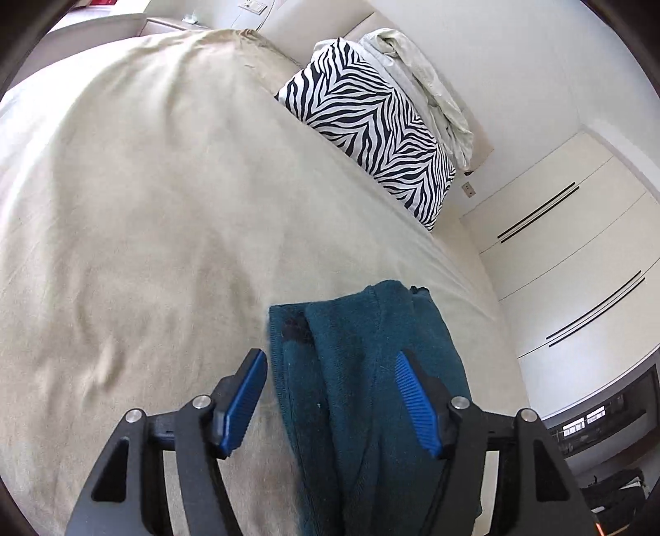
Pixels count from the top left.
the spot at pixel (177, 352) ↔ the spot at pixel (245, 277) distance (cm) ... 7.9
the spot at pixel (450, 209) depth (cm) ... 139.5
more distant: the spot at pixel (210, 248) or the spot at pixel (177, 352) ... spot at pixel (210, 248)
